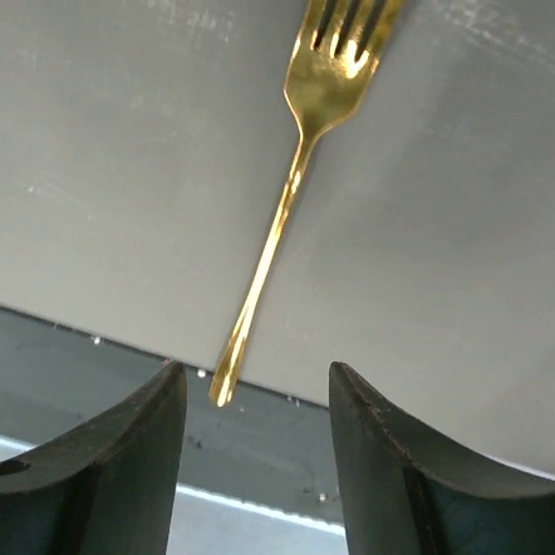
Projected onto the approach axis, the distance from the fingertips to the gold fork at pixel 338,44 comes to 6cm.
